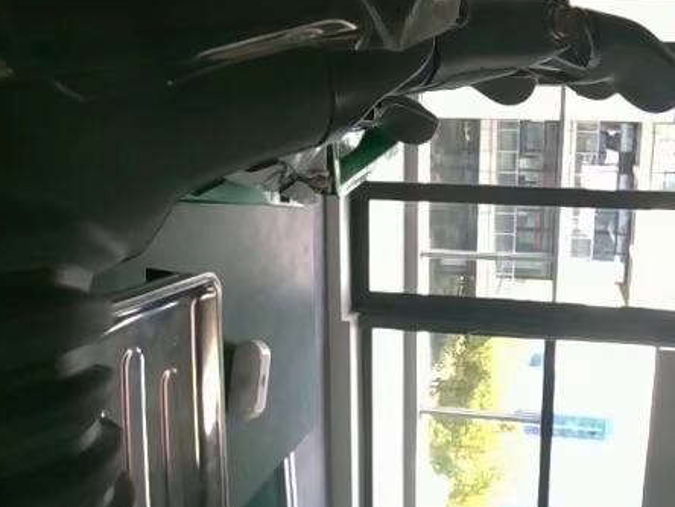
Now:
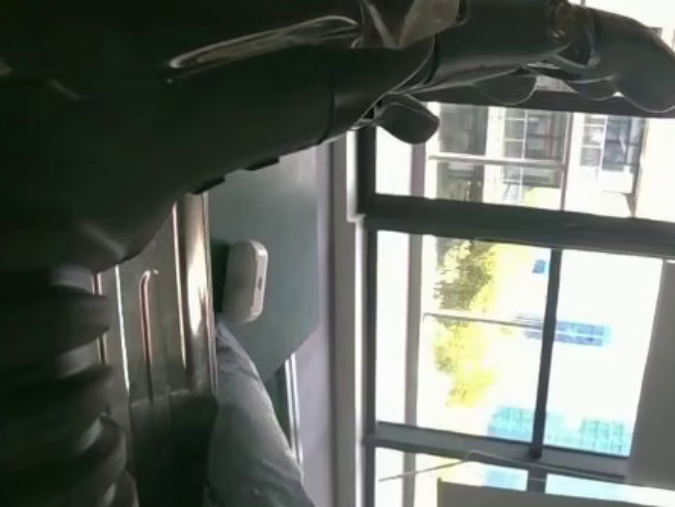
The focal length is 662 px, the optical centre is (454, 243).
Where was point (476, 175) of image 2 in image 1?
[468, 270]
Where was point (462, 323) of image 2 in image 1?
[460, 420]
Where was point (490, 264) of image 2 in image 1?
[486, 359]
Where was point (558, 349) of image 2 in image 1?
[558, 444]
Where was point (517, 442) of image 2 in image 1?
out of view
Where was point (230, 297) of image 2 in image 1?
[236, 395]
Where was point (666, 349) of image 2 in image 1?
[667, 438]
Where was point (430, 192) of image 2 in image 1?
[424, 288]
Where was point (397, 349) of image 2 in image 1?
[395, 449]
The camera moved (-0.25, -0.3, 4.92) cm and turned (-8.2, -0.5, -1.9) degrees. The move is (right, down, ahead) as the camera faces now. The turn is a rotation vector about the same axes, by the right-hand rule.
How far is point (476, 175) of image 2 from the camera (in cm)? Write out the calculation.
Match in image 1: (468, 270)
Lens distortion: small
With the camera's turn undone = (468, 270) rotated by (8.2, 0.5, 1.9) degrees = (475, 176)
Disparity in x = 475 - 476 = -1 px, too small to triangulate
Estimated depth ≈ 296.8 cm
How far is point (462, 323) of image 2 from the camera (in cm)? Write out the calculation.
Match in image 1: (460, 420)
Lens distortion: small
With the camera's turn undone = (460, 420) rotated by (8.2, 0.5, 1.9) degrees = (461, 322)
Disparity in x = 461 - 462 = -1 px, too small to triangulate
Estimated depth ≈ 328.7 cm
